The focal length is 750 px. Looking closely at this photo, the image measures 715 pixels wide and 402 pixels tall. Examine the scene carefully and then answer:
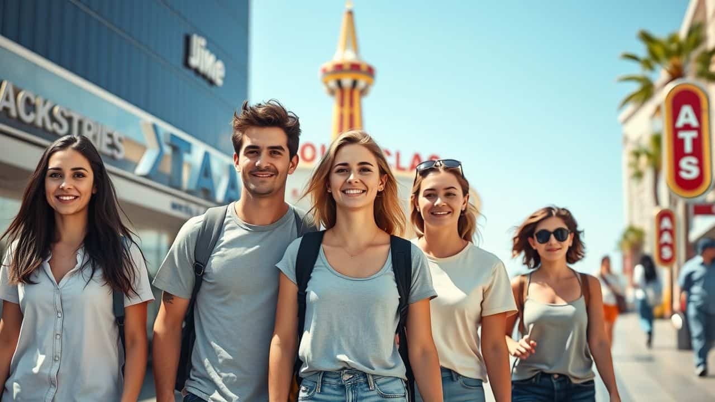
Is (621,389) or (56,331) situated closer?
(56,331)

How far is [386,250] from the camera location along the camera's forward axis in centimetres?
368

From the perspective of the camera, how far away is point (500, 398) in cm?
424

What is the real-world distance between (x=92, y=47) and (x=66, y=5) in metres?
1.57

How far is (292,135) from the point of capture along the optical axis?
409 centimetres

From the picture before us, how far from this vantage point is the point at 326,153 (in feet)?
12.6

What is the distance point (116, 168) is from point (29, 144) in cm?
376

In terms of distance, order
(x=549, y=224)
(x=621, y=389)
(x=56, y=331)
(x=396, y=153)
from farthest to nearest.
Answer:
(x=396, y=153), (x=621, y=389), (x=549, y=224), (x=56, y=331)

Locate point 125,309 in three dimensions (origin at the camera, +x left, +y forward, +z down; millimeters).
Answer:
(1147, 3725, 537)

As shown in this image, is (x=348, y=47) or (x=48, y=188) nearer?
(x=48, y=188)

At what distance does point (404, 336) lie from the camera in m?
3.59

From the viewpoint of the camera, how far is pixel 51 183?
12.3 feet

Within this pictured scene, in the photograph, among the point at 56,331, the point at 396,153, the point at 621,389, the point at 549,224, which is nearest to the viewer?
the point at 56,331

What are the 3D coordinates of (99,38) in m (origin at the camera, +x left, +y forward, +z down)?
(6.67, 19.48, -4.21)

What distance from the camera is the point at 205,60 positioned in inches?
1049

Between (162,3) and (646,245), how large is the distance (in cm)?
5329

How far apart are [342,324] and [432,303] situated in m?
0.97

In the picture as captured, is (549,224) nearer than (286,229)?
No

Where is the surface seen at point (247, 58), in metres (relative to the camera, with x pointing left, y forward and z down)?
(4.62, 31.58, -5.96)

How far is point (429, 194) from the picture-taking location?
4547 millimetres

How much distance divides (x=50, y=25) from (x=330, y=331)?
51.8 ft

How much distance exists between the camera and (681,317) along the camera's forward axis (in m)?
13.1

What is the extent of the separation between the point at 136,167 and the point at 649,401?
14278 mm
